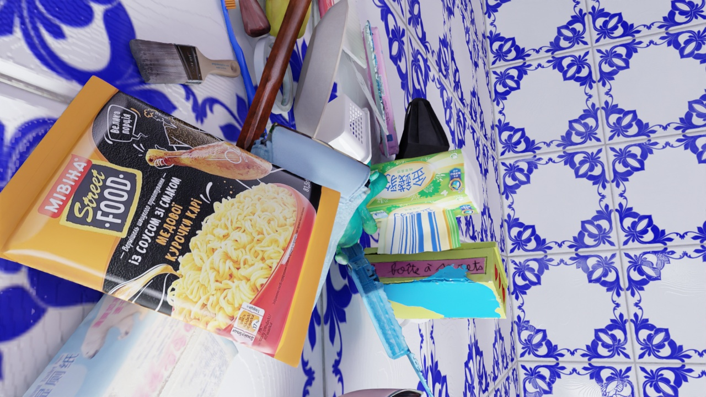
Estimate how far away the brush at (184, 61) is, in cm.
49.4
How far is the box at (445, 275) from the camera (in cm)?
82.1
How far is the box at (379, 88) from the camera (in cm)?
88.8
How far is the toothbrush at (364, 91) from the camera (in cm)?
83.8
